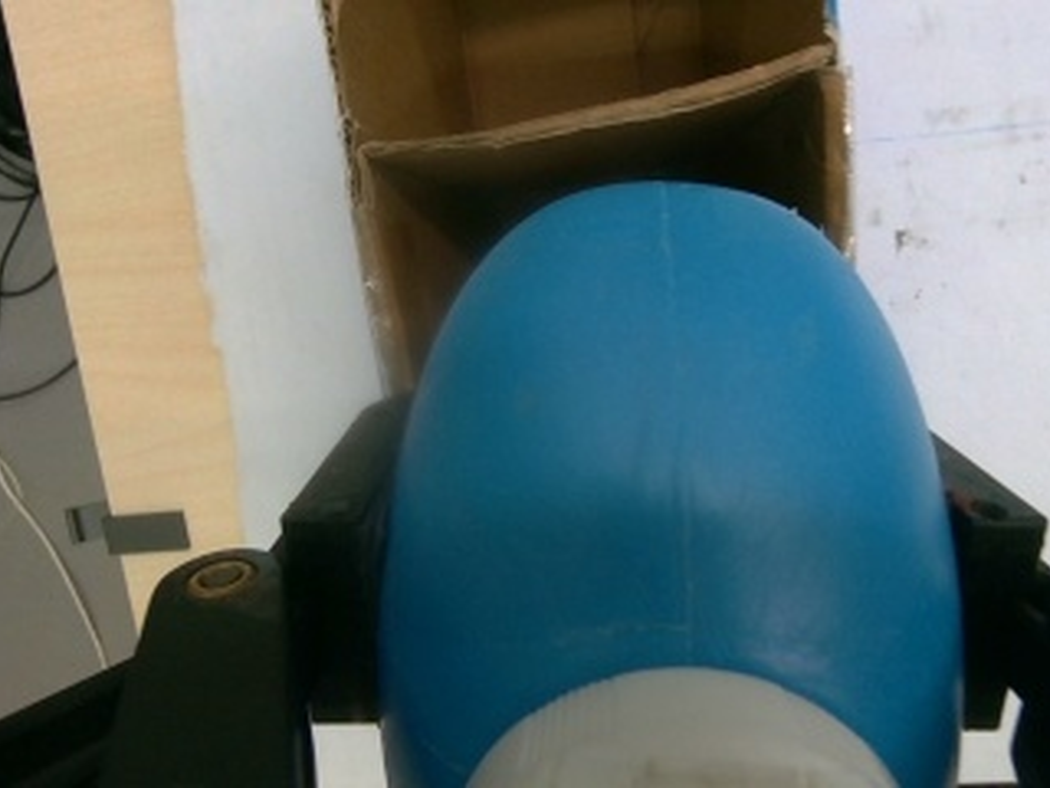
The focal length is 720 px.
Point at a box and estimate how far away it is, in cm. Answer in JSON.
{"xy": [520, 103], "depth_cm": 29.9}
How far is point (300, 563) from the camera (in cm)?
7.4
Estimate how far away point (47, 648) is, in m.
1.17
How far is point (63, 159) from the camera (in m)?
0.34
